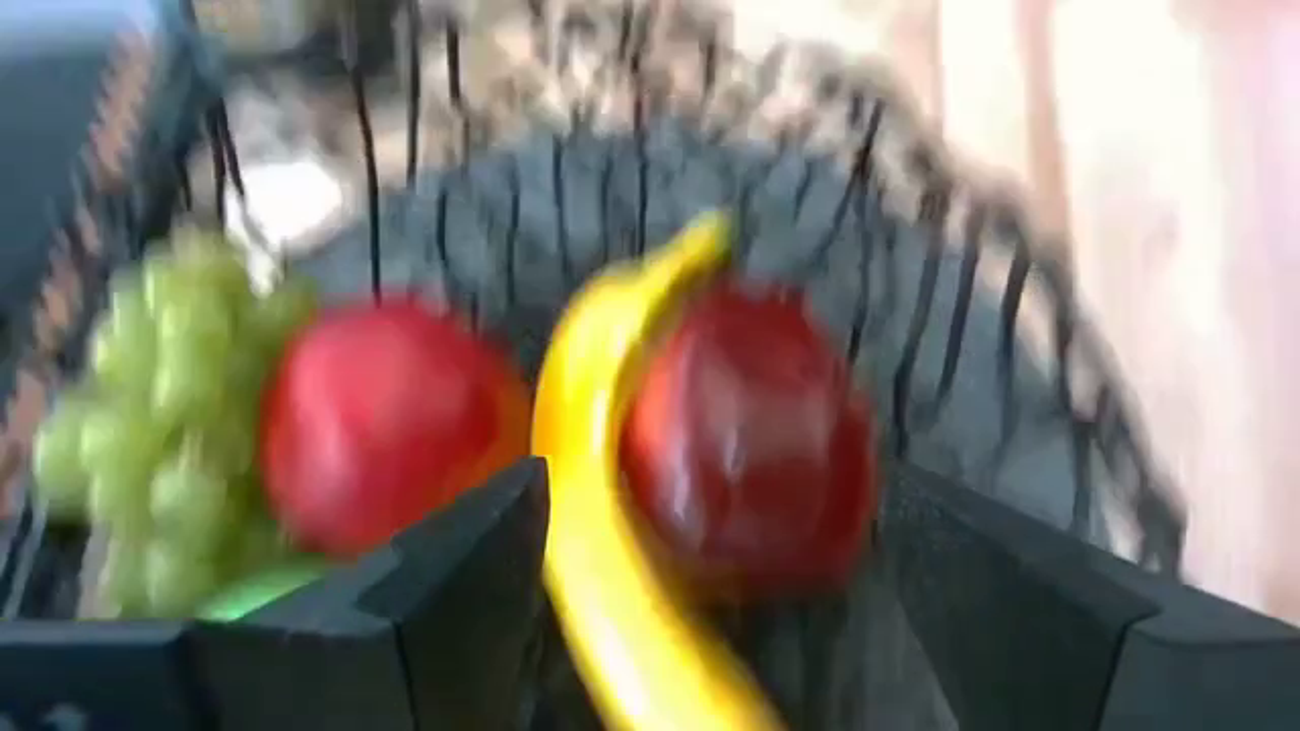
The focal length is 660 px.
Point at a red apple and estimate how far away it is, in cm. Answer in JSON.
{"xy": [395, 407], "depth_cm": 17.6}
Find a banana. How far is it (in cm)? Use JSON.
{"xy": [671, 683], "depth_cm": 17.4}
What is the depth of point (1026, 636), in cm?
7.0
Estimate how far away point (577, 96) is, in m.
0.293
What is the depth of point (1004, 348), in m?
0.234
